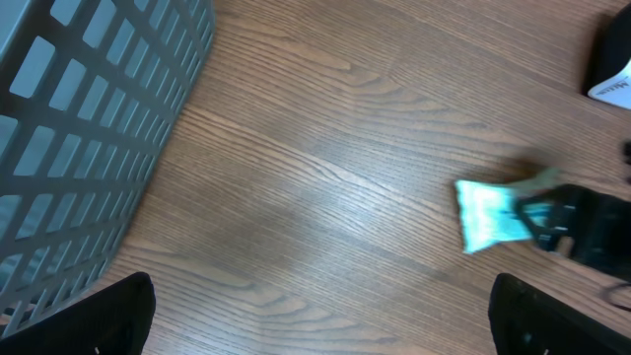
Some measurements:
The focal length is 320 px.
Does the spot at pixel (109, 102) appear deeper in the image than the spot at pixel (179, 41)?
Nope.
Please report the distance between the lens and the spot at pixel (345, 132). No need to be exact. Use a full sentence.
The camera's distance to the spot at pixel (345, 132) comes out to 381mm.
Tell me how far it is between the spot at pixel (179, 41) and the spot at pixel (560, 167). No need to be exact. Use a full sentence.
The spot at pixel (560, 167) lies at a distance from the spot at pixel (179, 41) of about 461mm.
If I'm looking through this camera, how far away is the spot at pixel (429, 292)? No need to be exact. Use a full sentence.
The estimated depth of the spot at pixel (429, 292) from the camera is 382mm.
